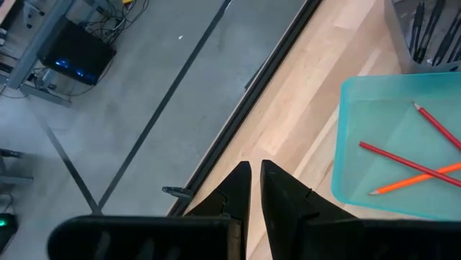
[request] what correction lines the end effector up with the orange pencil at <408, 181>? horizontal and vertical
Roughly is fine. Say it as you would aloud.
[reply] twenty-five centimetres right, thirteen centimetres down
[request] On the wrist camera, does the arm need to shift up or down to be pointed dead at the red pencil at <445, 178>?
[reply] down
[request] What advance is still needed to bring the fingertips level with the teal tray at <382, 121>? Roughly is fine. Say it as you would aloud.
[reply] twenty-seven centimetres
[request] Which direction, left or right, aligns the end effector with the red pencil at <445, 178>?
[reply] right
